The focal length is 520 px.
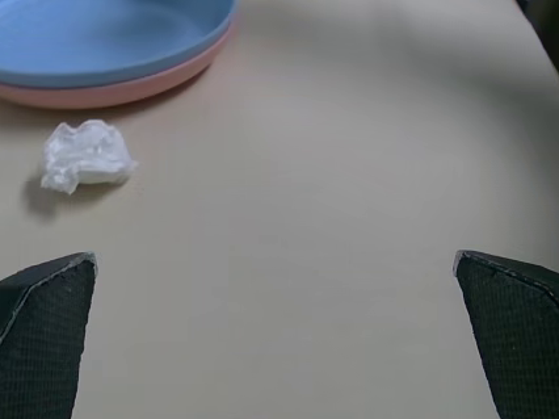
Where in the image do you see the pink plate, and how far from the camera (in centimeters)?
(91, 93), 28.6 centimeters

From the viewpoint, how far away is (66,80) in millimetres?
276

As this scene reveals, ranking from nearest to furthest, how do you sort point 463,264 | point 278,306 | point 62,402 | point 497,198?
point 62,402 → point 463,264 → point 278,306 → point 497,198

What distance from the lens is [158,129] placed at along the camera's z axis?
0.978ft

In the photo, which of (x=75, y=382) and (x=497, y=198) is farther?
(x=497, y=198)

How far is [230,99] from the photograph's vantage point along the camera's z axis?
0.325m

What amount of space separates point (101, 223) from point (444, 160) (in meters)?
0.186

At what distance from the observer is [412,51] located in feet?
1.281

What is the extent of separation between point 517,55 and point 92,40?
306 millimetres

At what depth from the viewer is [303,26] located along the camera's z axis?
40.5 cm

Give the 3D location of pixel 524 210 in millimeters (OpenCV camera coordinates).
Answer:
(121, 1, 272)

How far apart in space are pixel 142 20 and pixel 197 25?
0.148ft

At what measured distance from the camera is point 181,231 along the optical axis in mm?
242

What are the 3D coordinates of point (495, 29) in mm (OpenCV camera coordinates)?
(170, -143, 434)

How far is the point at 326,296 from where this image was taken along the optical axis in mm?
220

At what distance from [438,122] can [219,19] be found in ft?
0.536

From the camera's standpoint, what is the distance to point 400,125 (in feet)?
1.050

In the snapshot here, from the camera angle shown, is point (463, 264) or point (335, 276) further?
point (335, 276)
